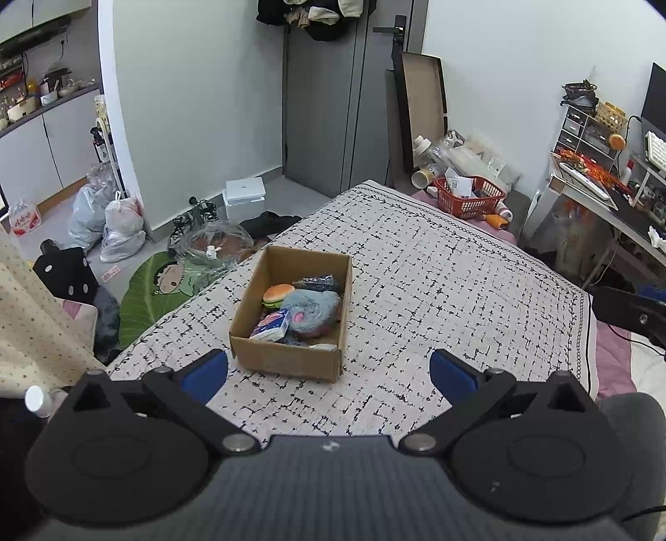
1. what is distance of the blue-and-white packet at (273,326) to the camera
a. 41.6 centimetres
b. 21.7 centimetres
a
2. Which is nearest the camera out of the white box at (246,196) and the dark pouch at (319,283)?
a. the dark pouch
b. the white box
a
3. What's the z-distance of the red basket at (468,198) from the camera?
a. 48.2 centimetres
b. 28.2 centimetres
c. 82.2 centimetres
c
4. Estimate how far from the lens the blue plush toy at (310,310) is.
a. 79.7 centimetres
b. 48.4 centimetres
b
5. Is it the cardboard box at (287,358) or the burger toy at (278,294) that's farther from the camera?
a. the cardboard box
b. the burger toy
b
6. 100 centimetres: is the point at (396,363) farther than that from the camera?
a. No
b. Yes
a
